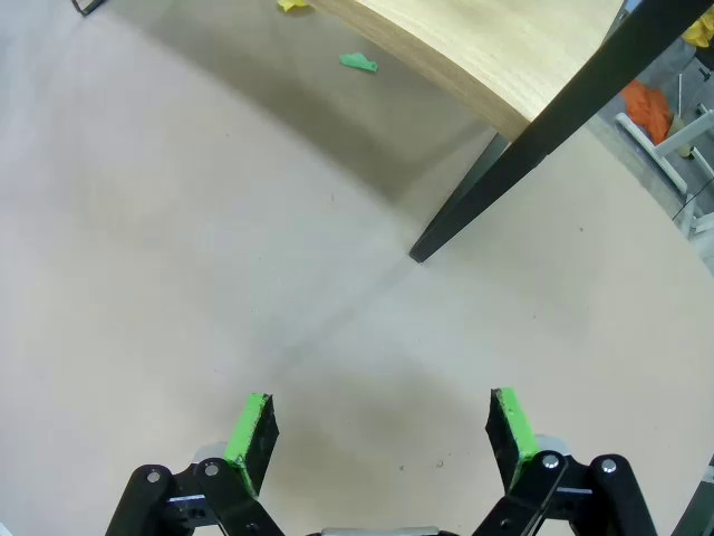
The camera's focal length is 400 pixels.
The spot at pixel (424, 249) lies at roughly 244 mm from the camera.
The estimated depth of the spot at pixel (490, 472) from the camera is 248 mm.
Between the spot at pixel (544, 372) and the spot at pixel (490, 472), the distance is 82 mm.
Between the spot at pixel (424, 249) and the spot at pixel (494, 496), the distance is 182 mm.
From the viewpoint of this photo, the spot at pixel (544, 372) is 264 mm away.
